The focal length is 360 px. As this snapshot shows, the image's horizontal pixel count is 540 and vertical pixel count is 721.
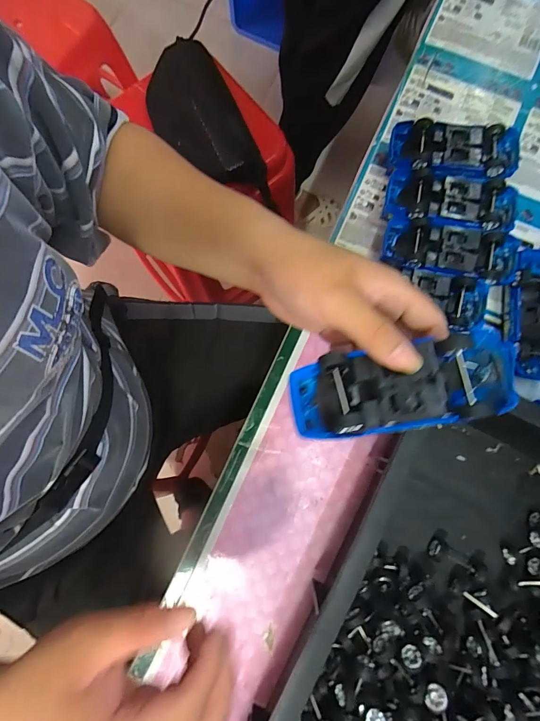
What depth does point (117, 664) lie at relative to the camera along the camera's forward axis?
20.7 cm

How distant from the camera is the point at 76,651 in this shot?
0.202m

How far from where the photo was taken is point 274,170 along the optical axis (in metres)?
0.695

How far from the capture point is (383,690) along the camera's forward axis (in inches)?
12.33

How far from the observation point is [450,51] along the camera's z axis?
0.472 m

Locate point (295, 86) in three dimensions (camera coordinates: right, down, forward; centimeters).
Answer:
(5.6, -59.3, 79.1)

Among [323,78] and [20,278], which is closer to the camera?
[20,278]

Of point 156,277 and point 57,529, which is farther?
point 156,277

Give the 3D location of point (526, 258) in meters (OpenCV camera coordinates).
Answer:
(0.277, -0.110, 0.395)

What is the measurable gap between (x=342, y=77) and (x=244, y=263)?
709 mm

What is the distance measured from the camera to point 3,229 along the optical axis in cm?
20.6

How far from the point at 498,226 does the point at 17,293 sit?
43.5cm

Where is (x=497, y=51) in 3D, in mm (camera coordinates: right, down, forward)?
(297, -403, 477)

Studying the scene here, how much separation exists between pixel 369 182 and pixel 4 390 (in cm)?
41.4

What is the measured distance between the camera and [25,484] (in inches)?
11.23

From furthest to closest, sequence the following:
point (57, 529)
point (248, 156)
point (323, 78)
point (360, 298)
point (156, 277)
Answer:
point (156, 277), point (323, 78), point (248, 156), point (57, 529), point (360, 298)

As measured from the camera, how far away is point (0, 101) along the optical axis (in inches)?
8.15

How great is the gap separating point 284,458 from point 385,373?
0.185 m

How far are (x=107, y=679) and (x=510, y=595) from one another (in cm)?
36.3

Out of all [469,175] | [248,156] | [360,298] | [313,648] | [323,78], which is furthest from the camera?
[323,78]

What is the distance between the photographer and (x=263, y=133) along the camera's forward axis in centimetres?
66.6

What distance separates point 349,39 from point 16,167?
0.733 meters
